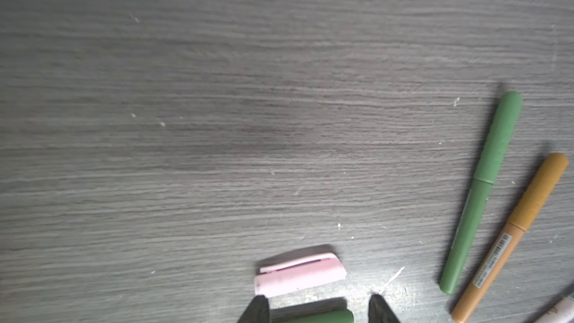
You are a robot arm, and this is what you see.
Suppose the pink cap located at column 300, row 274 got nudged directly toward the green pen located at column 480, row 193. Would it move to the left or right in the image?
Right
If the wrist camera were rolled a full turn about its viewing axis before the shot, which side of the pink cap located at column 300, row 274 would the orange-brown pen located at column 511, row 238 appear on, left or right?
Right
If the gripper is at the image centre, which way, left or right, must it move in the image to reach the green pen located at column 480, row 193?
Right
